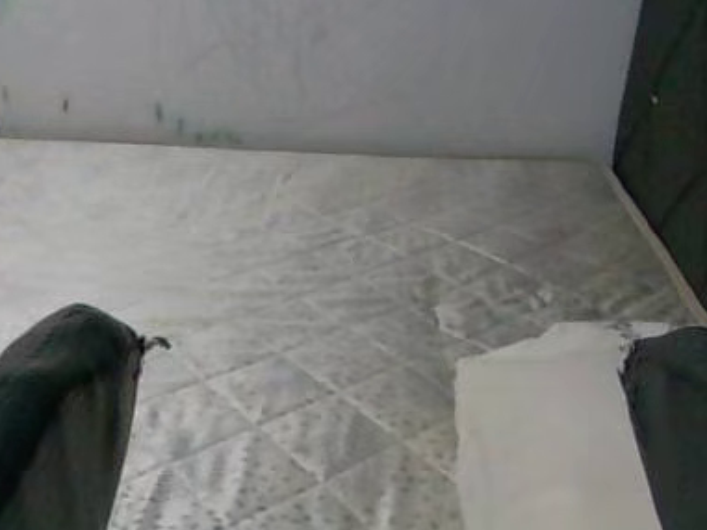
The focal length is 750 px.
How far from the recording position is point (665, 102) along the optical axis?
3.603 feet

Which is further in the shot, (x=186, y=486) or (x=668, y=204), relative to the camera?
(x=668, y=204)

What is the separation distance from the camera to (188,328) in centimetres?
85.5

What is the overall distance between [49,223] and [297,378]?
0.530 m

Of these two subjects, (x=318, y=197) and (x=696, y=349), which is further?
(x=318, y=197)

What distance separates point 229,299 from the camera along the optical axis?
0.918 metres

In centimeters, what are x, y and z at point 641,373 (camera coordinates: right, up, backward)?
(3.8, -1.5, -10.2)

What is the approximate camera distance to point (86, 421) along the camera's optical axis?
0.077 meters

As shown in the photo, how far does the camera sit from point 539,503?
48.3cm

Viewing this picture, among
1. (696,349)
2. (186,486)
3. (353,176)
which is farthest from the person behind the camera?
(353,176)

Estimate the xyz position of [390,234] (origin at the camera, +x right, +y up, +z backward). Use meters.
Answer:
(0.052, 0.042, -1.092)

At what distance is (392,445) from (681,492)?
0.619 m

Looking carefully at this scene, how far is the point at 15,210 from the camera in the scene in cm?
113.4

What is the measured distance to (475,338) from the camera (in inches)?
33.88

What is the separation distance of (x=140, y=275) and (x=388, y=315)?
32.6cm

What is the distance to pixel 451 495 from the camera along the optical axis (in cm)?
64.0

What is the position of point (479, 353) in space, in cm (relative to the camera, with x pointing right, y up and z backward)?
(13.8, -9.7, -83.5)

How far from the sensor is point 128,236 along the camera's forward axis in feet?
3.490

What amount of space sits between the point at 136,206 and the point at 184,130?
30.4 cm

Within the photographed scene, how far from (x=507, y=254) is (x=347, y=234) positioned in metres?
0.224

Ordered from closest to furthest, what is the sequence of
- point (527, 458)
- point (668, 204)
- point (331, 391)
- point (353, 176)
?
point (527, 458)
point (331, 391)
point (668, 204)
point (353, 176)

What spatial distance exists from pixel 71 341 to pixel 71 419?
0.012 metres

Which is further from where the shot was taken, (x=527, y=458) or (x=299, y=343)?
(x=299, y=343)
